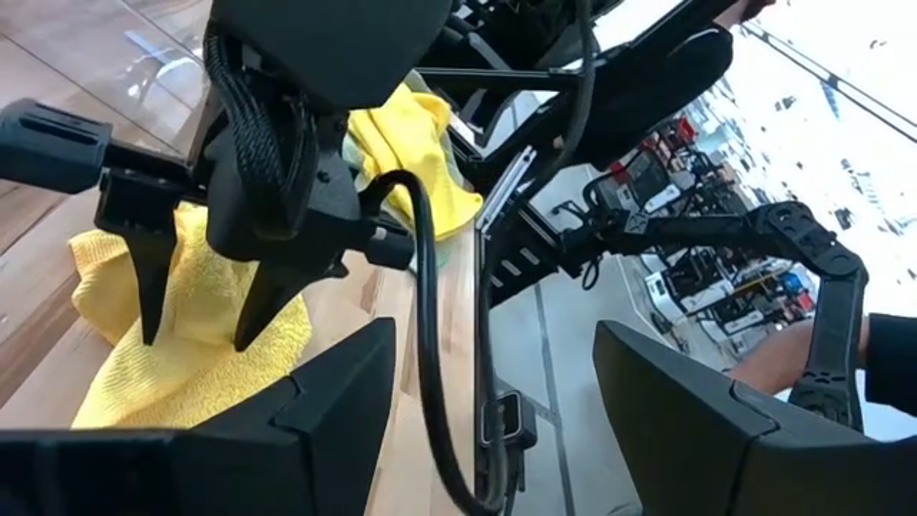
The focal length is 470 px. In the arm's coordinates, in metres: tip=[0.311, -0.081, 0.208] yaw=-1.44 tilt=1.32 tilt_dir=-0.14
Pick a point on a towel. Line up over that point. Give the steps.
Towel: pixel (172, 364)
Spot straight below the gripper: below the picture
Gap right in the picture: about -0.027 m
Gap up in the picture: about 0.091 m
Picture right, in the arm's axes = (cos(yaw), sin(yaw)) = (cos(-1.44), sin(-1.44)) = (0.130, -0.991)
Picture up, in the arm's axes = (-sin(yaw), cos(yaw)) = (0.991, 0.130)
Move = gap right * picture right + gap up * picture up = -0.027 * (0.130, -0.991) + 0.091 * (0.991, 0.130) = (0.087, 0.039) m
Goal = tip + move = (0.311, -0.081) + (0.087, 0.039) = (0.398, -0.042) m
Distance to move = sqrt(0.087^2 + 0.039^2) = 0.095 m
Lined up before the move (within 0.02 m)? 0.095 >= 0.02, so no
